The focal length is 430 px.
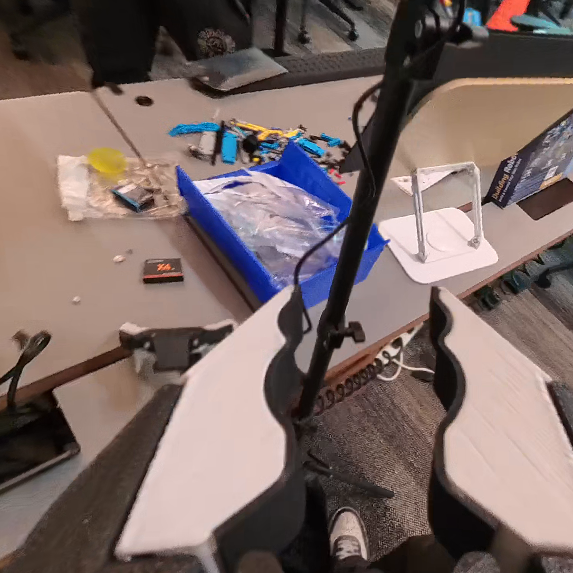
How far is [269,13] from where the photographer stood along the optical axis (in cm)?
297.7

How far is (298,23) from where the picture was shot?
115.94 inches

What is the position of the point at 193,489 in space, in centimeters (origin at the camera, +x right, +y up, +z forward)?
(-1.4, -3.4, 7.1)

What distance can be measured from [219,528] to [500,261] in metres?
0.89

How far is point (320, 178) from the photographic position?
30.37 inches

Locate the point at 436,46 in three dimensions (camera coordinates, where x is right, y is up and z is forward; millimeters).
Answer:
(91, 138, 251)

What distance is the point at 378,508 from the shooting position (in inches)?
44.18

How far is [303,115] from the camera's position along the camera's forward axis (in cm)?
105.1

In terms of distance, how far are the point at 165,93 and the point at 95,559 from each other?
3.517 feet

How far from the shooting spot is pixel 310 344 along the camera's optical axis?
659mm

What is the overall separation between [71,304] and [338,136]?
66.2 centimetres

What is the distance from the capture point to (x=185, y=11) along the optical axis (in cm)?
118.9

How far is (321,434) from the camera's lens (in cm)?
125.2

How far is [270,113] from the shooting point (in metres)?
1.03

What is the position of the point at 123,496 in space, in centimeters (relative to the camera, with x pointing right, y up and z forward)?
(-2.5, -3.4, 7.2)
